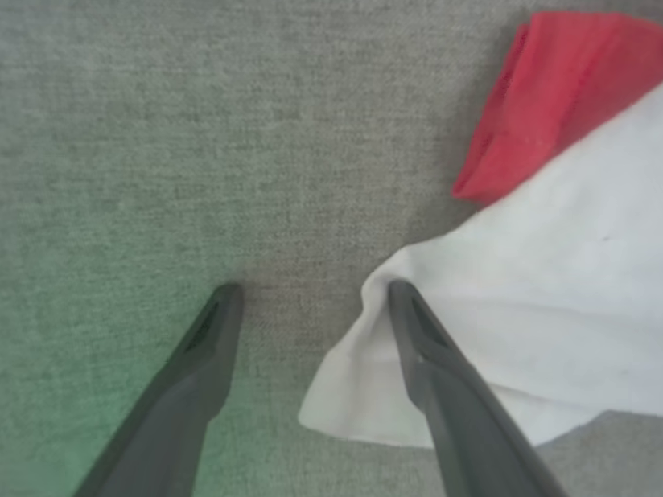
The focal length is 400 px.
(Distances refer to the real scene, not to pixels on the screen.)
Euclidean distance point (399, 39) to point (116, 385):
4.0 inches.
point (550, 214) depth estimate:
3.4 inches.
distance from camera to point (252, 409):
3.9 inches.
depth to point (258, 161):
3.3 inches.
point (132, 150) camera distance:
3.1 inches.
